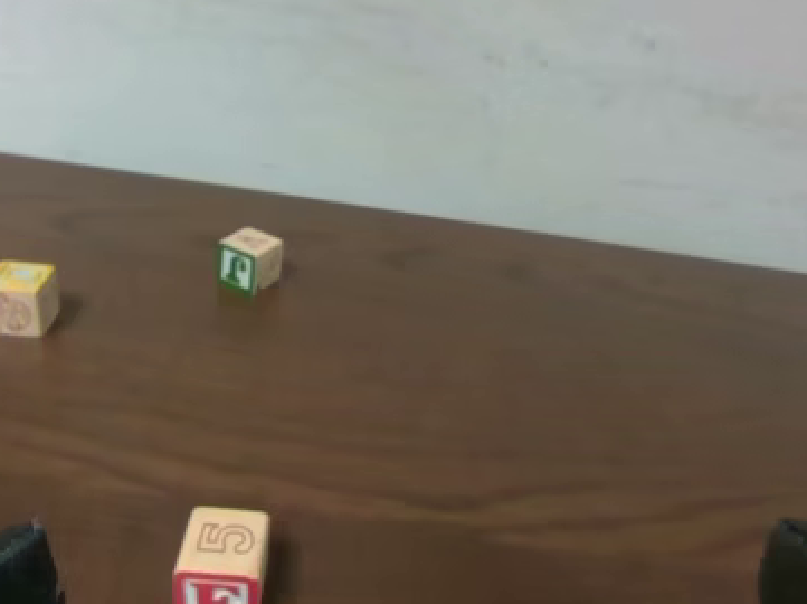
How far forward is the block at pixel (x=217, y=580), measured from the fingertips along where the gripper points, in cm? 12.0
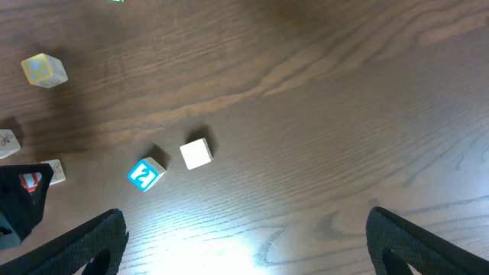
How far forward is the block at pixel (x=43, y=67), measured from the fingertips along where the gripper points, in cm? 23.2
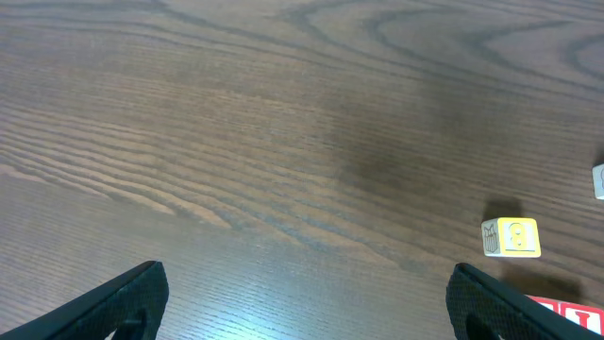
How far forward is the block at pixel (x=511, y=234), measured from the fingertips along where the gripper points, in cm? 12.4
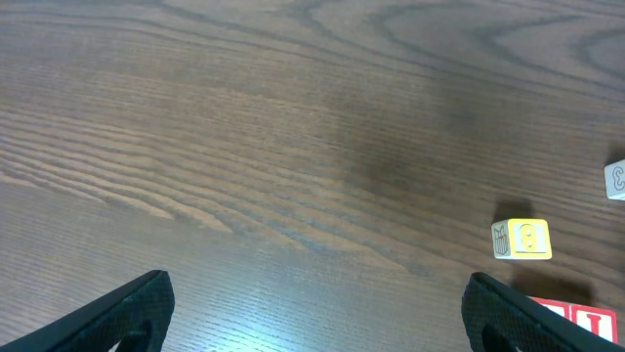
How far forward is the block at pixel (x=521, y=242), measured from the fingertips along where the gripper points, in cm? 12.4
